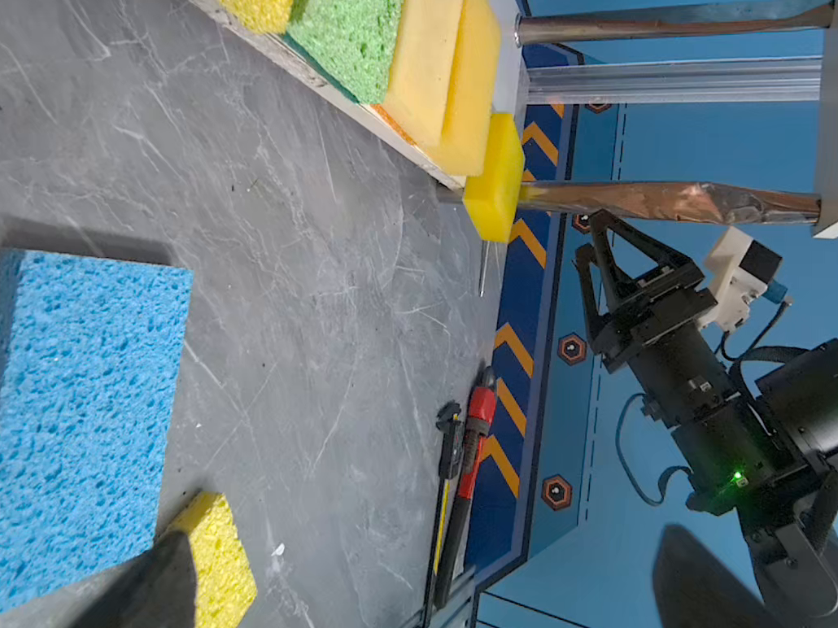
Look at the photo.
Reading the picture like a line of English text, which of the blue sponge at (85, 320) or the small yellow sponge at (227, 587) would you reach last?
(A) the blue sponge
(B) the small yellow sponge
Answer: B
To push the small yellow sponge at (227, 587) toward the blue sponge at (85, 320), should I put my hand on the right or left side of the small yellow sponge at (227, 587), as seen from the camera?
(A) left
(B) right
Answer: B
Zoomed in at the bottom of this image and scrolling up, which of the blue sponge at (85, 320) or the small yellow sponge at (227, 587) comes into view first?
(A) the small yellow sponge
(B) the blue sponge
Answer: A
